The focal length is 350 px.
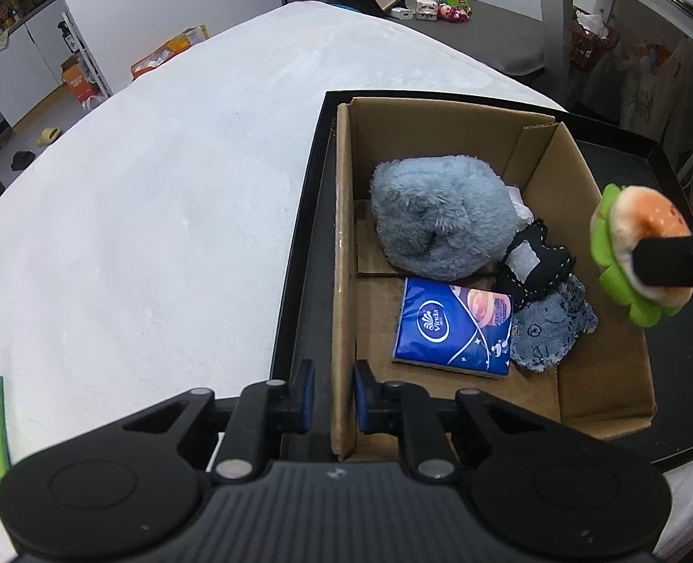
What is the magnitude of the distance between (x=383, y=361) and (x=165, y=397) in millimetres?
153

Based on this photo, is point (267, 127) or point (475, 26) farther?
point (475, 26)

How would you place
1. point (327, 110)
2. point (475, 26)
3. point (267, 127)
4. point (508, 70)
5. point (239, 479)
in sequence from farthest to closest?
point (475, 26)
point (508, 70)
point (267, 127)
point (327, 110)
point (239, 479)

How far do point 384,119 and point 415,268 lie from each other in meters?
0.10

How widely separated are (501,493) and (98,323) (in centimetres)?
30.6

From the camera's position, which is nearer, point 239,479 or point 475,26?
point 239,479

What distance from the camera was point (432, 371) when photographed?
19.9cm

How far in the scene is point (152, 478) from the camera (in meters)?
0.05

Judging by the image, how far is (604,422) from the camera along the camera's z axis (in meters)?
0.13

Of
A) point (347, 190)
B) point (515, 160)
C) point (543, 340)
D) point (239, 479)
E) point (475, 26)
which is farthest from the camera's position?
point (475, 26)

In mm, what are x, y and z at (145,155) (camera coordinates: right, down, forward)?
(-236, -151, 337)

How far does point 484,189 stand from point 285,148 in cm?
20.9

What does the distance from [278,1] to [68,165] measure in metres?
1.38

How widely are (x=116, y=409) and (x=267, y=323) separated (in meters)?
0.14

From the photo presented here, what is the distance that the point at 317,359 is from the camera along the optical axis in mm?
215

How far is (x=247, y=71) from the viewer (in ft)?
1.32

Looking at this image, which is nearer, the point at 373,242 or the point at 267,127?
the point at 373,242

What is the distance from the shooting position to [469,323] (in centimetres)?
18.6

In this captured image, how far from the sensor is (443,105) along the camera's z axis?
0.19 meters

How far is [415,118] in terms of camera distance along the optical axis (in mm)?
196

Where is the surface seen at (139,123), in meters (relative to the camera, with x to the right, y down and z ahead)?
(-0.284, -0.221, 0.375)

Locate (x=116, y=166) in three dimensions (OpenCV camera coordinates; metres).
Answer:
(-0.280, -0.142, 0.335)

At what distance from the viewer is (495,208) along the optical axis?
6.83 inches
